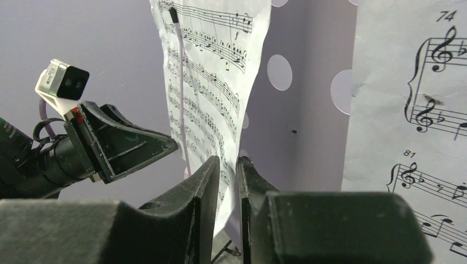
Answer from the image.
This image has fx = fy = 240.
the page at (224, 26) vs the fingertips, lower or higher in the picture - higher
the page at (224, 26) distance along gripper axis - 1.8 inches
